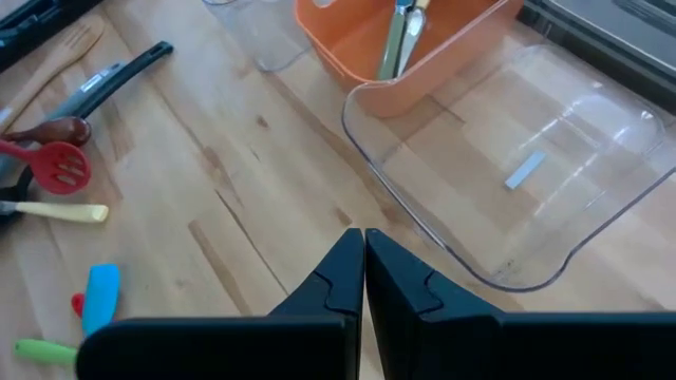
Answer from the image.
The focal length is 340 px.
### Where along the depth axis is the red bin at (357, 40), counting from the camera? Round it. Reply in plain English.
About 39 cm.

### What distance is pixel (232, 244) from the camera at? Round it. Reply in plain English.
Around 34 cm.

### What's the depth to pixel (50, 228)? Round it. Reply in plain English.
It's 38 cm away.

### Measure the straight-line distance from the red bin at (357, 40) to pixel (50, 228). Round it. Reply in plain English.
I get 41 cm.

